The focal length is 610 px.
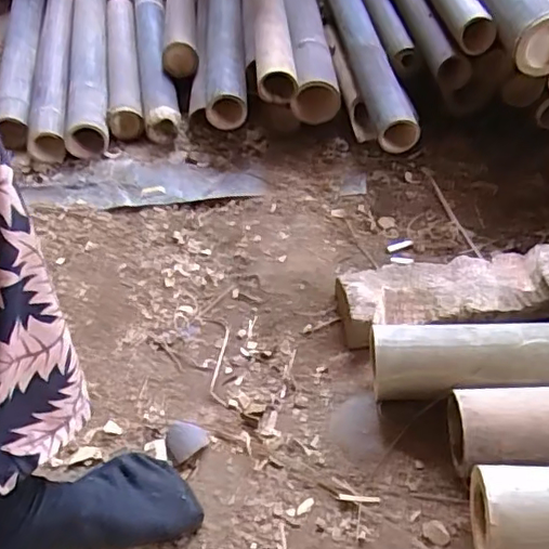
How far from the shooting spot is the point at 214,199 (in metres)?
0.92

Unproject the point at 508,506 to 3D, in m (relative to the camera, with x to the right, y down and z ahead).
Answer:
(0.173, 0.171, 0.441)

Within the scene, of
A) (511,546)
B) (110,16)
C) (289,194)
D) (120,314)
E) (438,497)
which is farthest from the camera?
(110,16)

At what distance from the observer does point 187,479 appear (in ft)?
2.06

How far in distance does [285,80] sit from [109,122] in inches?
12.16

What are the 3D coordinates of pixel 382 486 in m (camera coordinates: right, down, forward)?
(0.106, 0.208, 0.594)

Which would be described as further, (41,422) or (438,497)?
(438,497)

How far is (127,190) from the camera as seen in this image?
962 millimetres

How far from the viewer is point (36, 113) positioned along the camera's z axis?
1.04 metres

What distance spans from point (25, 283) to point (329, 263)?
425mm

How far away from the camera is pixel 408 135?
868 millimetres

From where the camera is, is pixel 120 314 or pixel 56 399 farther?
pixel 120 314

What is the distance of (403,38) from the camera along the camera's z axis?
41.31 inches

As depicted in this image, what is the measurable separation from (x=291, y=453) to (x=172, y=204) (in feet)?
1.47

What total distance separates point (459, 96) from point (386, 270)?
346 millimetres

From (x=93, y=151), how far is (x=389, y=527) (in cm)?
73.7

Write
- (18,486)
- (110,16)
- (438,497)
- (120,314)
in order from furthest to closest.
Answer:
(110,16)
(120,314)
(438,497)
(18,486)

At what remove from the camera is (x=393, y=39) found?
3.512 ft

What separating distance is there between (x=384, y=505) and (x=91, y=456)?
0.31m

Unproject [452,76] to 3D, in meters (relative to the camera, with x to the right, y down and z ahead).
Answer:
(0.268, -0.300, 0.907)

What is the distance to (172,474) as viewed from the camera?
0.62 meters

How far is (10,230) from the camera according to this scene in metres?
0.47

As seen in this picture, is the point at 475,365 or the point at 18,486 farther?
the point at 475,365
